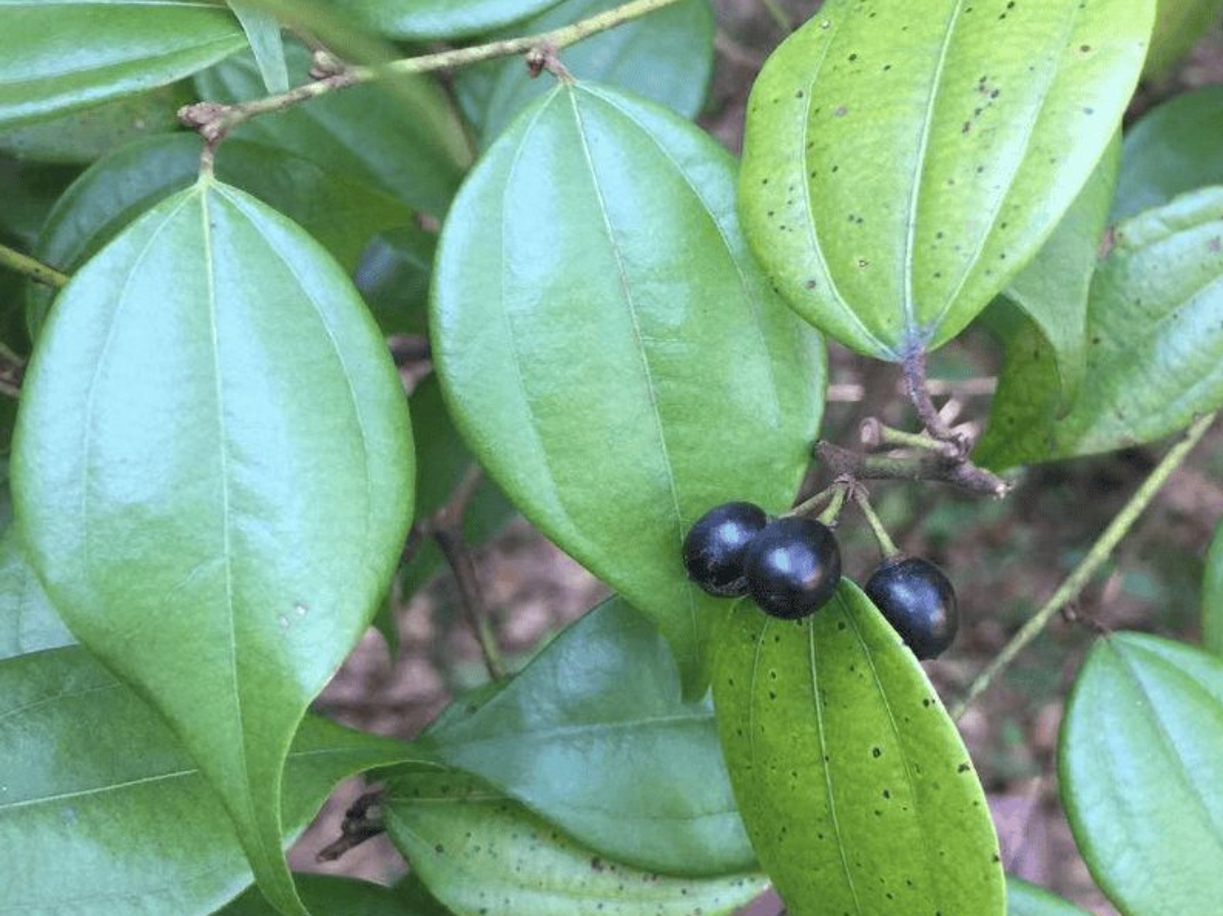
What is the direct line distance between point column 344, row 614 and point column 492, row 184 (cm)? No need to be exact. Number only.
4
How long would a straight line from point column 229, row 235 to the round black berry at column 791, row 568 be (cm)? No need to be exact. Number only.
5
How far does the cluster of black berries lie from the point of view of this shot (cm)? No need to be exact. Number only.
15
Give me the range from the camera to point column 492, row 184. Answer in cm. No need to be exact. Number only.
16
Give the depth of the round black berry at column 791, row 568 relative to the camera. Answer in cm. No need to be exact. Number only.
15
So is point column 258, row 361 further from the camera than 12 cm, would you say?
Yep
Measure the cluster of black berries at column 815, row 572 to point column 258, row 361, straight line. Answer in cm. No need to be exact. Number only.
5
